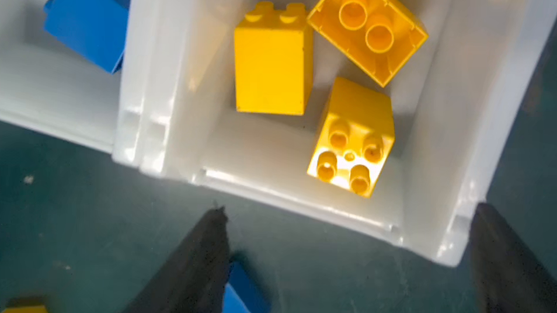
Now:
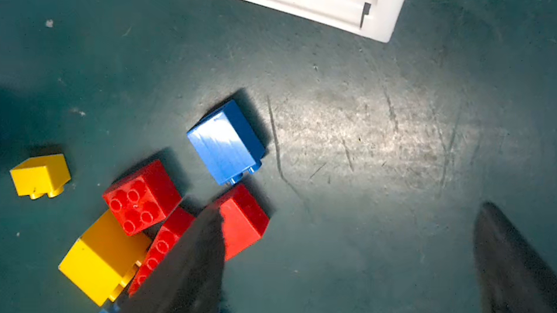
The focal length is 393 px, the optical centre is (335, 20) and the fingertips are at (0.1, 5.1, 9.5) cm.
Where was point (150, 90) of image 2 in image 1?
[146, 250]
